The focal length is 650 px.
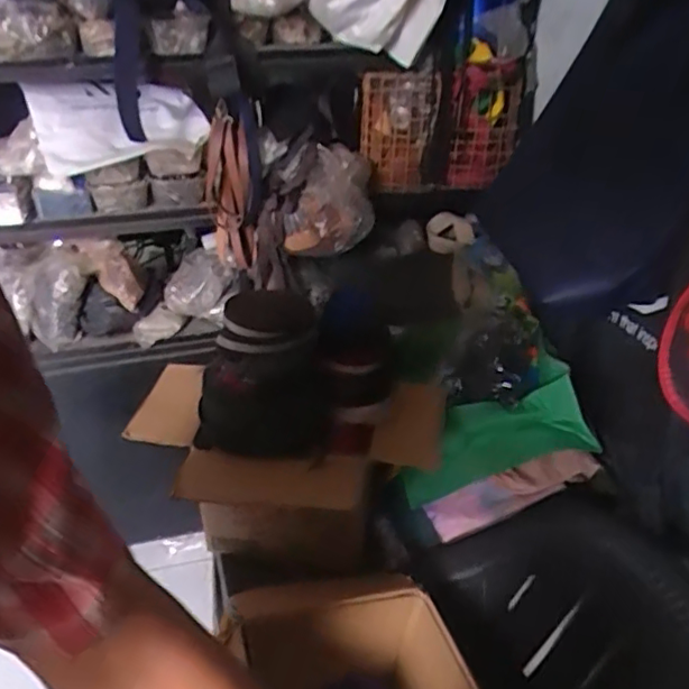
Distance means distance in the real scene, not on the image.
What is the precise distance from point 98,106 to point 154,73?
115mm

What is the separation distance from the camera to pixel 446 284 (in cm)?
137.3

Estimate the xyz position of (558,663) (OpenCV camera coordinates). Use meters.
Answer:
(0.293, 0.438, 0.896)

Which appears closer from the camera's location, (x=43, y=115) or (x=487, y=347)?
(x=43, y=115)

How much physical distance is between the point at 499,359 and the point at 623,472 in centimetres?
29.5

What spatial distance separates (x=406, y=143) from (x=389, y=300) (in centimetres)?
32.1

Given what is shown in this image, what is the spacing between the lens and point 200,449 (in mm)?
961

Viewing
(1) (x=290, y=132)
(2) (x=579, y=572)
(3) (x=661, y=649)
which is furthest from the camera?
(1) (x=290, y=132)

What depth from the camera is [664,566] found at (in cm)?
79.5

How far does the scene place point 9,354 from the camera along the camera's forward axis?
250 mm

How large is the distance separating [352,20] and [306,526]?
769 millimetres

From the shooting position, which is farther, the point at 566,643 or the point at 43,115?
the point at 43,115

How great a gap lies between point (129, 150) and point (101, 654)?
0.94m

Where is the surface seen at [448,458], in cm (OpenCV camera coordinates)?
(19.0, 20.9, 119.6)

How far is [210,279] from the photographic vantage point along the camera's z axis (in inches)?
51.10

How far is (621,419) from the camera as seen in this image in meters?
1.05

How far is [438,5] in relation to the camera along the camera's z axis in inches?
36.56

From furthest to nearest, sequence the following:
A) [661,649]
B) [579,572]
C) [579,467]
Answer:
[579,467] → [579,572] → [661,649]

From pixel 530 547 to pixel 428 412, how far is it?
0.25m

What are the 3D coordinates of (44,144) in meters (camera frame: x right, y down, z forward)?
(-0.486, -0.324, 1.058)

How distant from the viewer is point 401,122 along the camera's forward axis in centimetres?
116.0

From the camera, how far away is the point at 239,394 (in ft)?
3.07

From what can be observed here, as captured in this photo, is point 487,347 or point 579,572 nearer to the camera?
point 579,572
